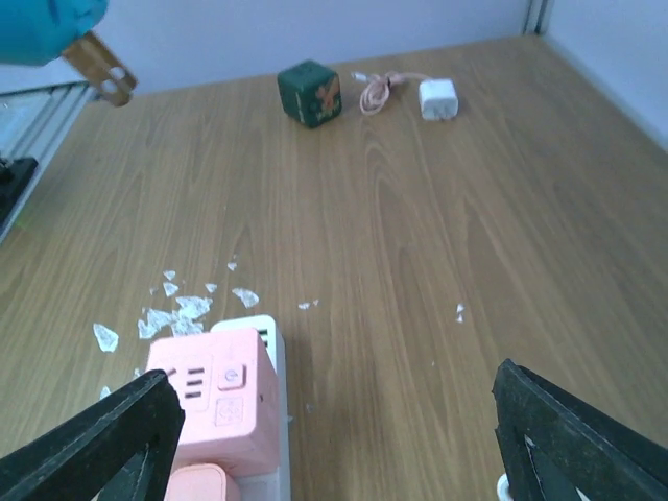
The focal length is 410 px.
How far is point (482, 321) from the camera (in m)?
0.31
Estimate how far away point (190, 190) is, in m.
0.45
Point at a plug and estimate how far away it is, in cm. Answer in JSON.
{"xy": [439, 103], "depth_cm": 48.1}
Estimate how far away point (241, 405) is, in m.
0.19
